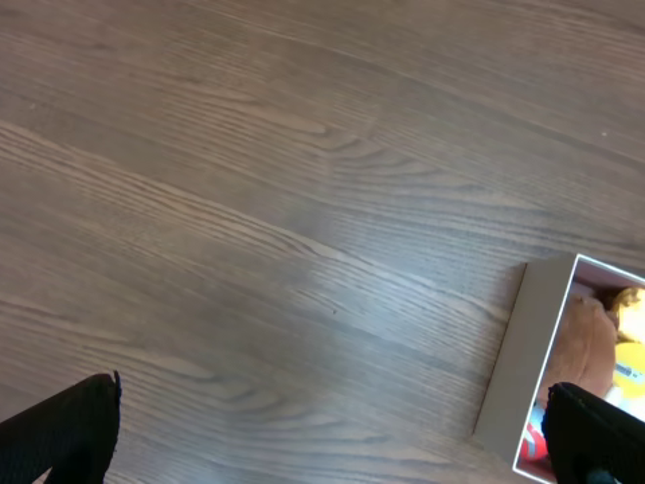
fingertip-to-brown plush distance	36.2 cm
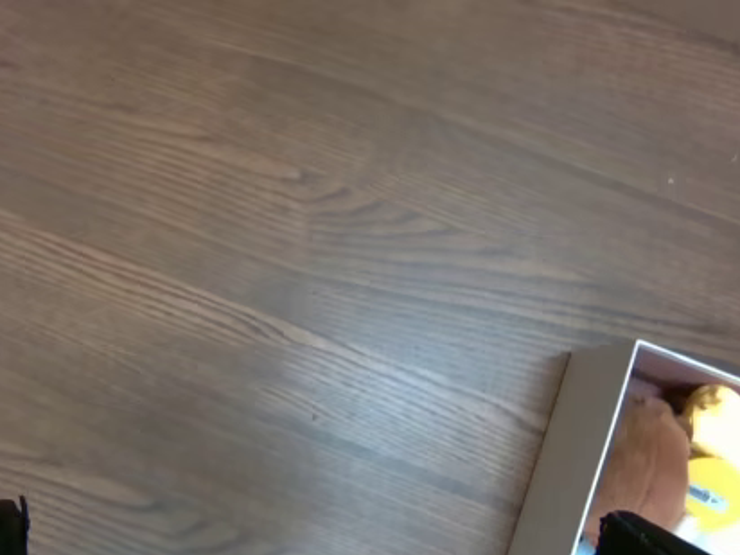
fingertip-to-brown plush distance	36.3 cm
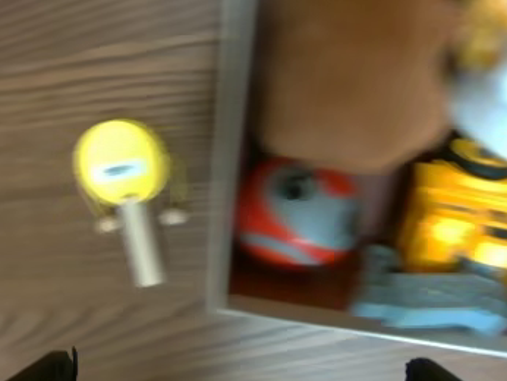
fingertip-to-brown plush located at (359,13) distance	12.6 cm
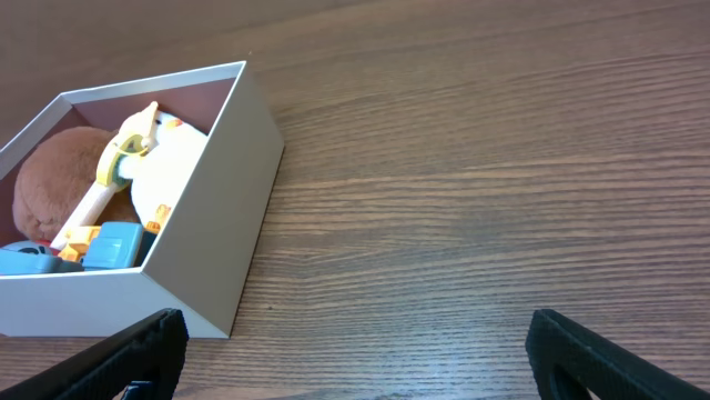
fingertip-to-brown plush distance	28.7 cm
